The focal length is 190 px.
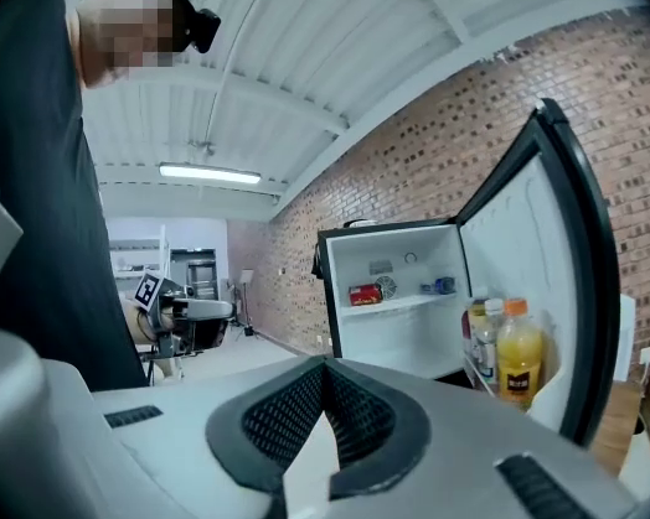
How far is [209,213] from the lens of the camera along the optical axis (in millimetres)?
2856

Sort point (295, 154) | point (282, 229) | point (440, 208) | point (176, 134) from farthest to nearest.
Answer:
point (282, 229) → point (295, 154) → point (176, 134) → point (440, 208)

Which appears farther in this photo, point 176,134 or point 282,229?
point 282,229

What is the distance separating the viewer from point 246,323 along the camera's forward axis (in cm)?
515.4

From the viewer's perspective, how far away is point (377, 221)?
163.1 cm

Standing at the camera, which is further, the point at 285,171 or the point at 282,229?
the point at 282,229

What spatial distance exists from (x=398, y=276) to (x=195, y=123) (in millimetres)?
2461

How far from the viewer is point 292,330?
306.6cm

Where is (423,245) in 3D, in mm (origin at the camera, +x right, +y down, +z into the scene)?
(364, -52, 641)

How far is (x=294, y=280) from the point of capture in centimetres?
290.6

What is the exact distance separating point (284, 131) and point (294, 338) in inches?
120.48

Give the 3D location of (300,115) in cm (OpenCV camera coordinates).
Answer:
(-25.4, -145.9, 163.4)

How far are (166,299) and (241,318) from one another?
5.933m

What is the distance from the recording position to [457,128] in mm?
996

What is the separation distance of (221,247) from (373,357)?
6.016 metres

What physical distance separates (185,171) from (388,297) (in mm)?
2367

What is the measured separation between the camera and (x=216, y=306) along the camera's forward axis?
278mm

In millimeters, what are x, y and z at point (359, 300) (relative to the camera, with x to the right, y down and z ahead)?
(112, 135, 601)

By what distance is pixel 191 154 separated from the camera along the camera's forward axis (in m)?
1.981

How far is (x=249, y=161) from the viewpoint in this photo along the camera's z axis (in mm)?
2433

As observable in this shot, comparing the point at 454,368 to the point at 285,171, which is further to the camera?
the point at 285,171

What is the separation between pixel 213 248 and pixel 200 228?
737 mm

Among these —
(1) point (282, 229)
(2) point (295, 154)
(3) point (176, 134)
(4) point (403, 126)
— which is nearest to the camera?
(4) point (403, 126)
